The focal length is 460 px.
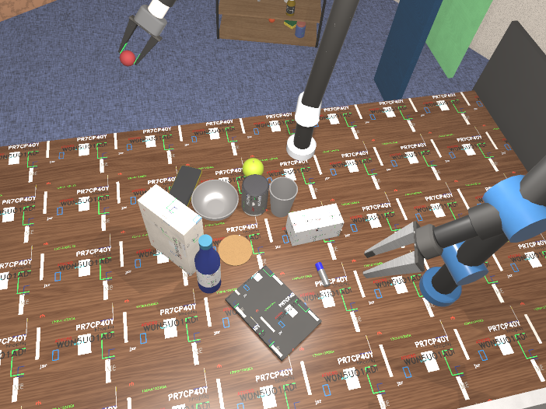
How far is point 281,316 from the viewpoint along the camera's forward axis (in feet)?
3.779

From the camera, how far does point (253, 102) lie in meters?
2.605

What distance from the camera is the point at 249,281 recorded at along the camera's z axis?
119.7 centimetres

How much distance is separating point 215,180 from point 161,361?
1.672 ft

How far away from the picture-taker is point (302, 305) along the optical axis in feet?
3.843

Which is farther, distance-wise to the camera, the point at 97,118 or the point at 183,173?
the point at 97,118

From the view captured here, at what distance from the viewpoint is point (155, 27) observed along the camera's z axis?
3.892 ft

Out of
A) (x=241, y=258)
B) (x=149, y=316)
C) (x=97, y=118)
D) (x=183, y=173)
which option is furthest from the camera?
(x=97, y=118)

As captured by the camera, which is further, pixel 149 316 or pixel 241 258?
pixel 241 258

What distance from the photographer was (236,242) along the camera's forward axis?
126.4 cm

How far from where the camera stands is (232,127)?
149.4cm

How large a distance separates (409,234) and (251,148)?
2.283 ft

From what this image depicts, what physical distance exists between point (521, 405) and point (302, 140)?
89.0 centimetres

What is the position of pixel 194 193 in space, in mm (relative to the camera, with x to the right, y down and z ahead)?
(-223, -32, 1290)

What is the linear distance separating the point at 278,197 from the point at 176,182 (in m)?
0.304

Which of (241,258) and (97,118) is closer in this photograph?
(241,258)

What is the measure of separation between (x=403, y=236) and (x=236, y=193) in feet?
1.797

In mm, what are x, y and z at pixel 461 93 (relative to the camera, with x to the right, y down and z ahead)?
(676, -398, 1661)

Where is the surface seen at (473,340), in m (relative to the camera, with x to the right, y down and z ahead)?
(0.501, 0.342, 1.169)

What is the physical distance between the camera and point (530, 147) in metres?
1.457

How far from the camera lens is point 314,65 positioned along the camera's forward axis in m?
1.166

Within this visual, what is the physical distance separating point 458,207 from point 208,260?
0.788 metres

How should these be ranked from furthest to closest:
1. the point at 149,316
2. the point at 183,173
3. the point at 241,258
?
the point at 183,173 > the point at 241,258 > the point at 149,316
